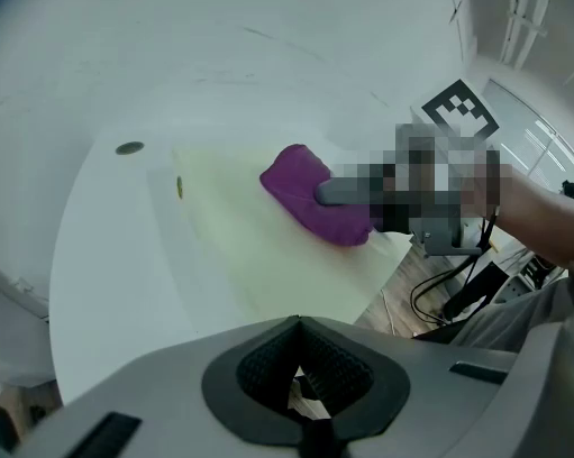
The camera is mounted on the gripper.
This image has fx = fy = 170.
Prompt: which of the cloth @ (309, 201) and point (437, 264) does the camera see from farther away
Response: Farther: point (437, 264)

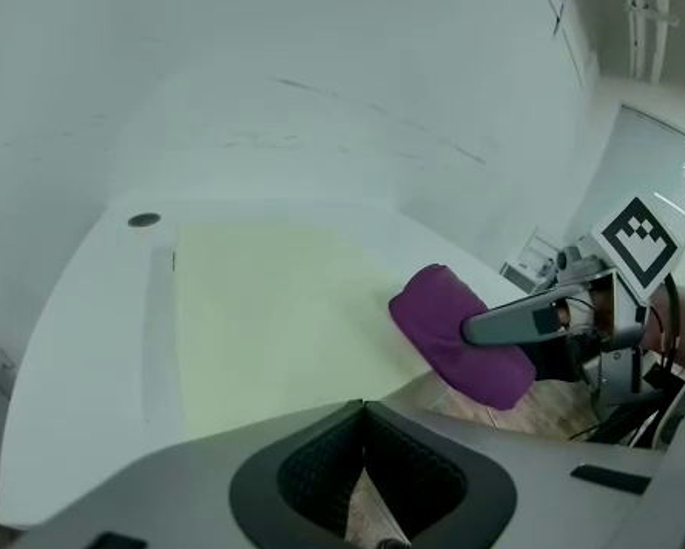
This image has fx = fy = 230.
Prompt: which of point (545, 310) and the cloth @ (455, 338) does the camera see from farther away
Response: Farther: the cloth @ (455, 338)

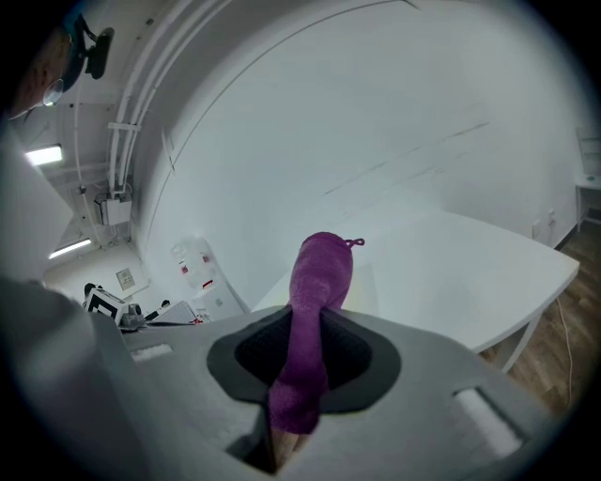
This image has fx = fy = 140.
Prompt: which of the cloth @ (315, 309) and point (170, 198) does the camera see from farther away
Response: Farther: point (170, 198)

